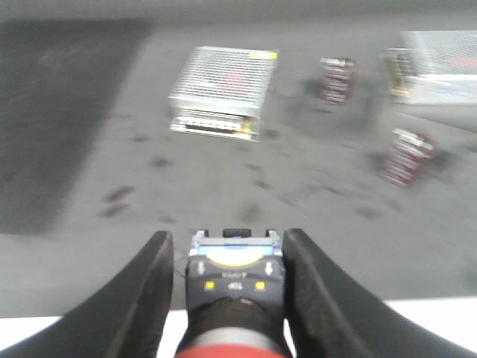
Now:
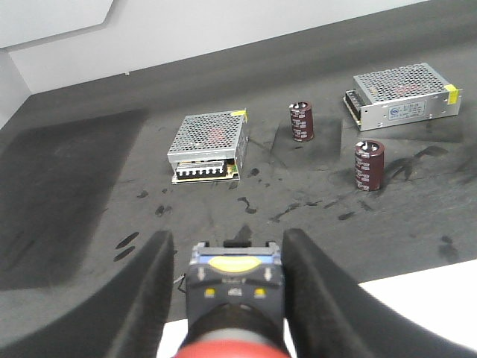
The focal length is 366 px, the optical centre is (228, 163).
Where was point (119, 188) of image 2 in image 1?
[114, 123]
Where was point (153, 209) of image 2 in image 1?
[152, 161]
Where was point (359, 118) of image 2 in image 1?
[405, 89]
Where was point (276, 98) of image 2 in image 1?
[309, 37]
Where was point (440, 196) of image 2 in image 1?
out of view
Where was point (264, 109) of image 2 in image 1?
[294, 50]
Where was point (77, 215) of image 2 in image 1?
[64, 150]
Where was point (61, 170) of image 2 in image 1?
[48, 84]
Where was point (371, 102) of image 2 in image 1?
[428, 74]
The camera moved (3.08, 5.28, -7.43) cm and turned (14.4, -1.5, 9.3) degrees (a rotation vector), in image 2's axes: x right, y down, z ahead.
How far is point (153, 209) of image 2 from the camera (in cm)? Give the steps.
Same point in image 1: (152, 161)
Lens distortion: small
With the camera's turn undone = (152, 161) rotated by (-14.4, 1.5, -9.3) degrees = (168, 266)
Parallax in y = 266 - 209 = 57 px
Pixels from centre = 266 - 163 = 103 px
Depth = (focal length × move down - pixels from centre × move ahead) / parallax = (366 × 5.28 - 103 × (-7.43)) / 57 = (1932.48 - (-765.29)) / 57 = 2697.77 / 57 = 47.3 cm
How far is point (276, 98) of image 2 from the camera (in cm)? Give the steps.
Same point in image 1: (309, 37)
Lens distortion: small
With the camera's turn undone = (309, 37) rotated by (-14.4, 1.5, -9.3) degrees = (301, 121)
Parallax in x = 301 - 276 = 25 px
Pixels from centre = 301 - 228 = 73 px
Depth = (focal length × move right - pixels from centre × move ahead) / parallax = (366 × 3.08 - 73 × (-7.43)) / 25 = (1127.28 - (-542.39)) / 25 = 1669.67 / 25 = 66.8 cm
